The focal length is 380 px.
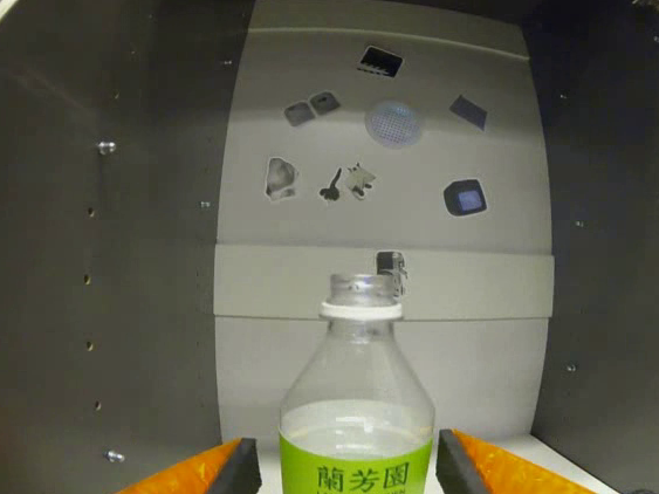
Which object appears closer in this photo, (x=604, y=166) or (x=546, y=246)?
(x=604, y=166)

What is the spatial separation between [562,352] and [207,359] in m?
0.358

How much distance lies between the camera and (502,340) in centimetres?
35.7

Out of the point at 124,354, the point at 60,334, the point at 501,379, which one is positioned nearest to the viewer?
the point at 60,334

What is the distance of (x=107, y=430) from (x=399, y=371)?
152mm

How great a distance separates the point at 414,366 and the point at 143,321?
0.263 m

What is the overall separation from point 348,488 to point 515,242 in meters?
0.347

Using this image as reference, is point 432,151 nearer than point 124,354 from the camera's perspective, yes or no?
No

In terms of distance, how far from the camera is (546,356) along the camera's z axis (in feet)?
1.144

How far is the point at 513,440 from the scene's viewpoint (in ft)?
1.116

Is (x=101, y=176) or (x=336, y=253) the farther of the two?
(x=336, y=253)

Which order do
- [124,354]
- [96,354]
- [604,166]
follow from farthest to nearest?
[604,166]
[124,354]
[96,354]

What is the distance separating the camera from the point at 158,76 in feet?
0.656

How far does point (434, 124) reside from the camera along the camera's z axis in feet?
1.286

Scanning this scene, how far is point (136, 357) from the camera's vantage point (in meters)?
0.192

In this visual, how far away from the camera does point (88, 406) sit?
135 mm

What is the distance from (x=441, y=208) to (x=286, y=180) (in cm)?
16.5

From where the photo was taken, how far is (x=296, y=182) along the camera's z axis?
1.244 feet

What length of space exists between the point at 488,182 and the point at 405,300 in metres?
0.177

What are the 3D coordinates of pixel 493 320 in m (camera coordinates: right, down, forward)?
(0.172, 0.086, 0.359)

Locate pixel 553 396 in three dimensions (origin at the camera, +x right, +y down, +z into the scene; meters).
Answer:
(0.241, 0.179, 0.321)

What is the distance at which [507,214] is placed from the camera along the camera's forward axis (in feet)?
1.243

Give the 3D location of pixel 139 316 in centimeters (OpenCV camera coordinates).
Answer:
(-11.5, 4.6, 20.2)
